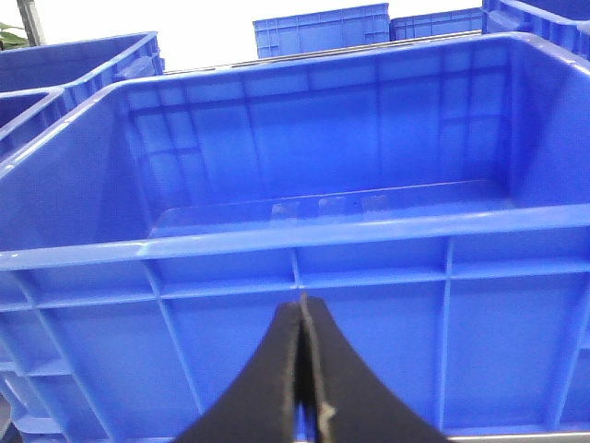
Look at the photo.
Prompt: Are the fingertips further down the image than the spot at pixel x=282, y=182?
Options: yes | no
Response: yes

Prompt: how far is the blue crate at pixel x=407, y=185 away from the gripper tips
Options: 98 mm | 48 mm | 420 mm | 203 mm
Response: 420 mm

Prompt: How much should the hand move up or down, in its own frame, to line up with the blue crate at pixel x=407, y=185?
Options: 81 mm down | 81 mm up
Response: 81 mm down

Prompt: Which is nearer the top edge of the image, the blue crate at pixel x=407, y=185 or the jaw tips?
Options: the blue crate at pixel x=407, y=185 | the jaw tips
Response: the blue crate at pixel x=407, y=185

